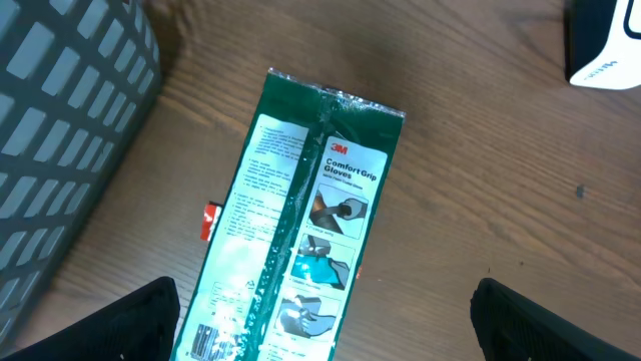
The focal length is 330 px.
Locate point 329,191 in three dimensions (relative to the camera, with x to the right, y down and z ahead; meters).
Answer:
(0.005, 0.009, 0.301)

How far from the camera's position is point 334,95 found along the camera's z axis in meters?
0.32

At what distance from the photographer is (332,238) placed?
29.5cm

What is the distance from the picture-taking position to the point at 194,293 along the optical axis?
0.940ft

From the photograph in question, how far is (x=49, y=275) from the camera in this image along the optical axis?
28.3 cm

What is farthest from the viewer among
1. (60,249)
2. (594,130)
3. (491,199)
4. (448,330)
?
(594,130)

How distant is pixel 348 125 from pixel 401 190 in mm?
87

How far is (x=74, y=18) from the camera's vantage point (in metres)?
0.17

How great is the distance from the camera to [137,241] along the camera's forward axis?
30.0cm

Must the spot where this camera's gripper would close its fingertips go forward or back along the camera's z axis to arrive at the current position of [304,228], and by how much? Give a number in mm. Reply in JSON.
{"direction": "forward", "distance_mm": 199}

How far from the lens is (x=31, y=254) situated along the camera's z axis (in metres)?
0.24

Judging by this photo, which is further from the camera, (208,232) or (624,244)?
(624,244)

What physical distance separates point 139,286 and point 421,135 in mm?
312

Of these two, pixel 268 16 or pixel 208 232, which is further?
pixel 268 16

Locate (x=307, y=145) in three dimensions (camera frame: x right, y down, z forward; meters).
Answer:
(-0.014, -0.033, 0.306)

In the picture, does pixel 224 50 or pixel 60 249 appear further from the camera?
pixel 224 50

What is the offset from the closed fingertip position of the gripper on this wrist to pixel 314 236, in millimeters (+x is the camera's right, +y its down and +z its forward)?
(-6, 15, 198)

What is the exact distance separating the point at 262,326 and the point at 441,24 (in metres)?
0.37

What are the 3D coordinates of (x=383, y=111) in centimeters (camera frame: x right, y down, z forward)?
(5.9, -6.9, 32.2)

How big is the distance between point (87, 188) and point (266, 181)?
15.0cm

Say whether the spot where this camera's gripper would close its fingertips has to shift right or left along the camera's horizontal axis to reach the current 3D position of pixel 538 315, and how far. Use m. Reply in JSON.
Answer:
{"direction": "right", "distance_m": 0.047}

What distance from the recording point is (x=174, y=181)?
310 millimetres

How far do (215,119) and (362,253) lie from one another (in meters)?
0.19

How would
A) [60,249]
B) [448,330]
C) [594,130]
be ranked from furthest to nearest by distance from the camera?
[594,130], [448,330], [60,249]

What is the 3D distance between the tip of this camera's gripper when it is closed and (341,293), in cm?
20.8

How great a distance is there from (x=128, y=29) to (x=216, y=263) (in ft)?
0.64

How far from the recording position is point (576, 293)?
0.34 meters
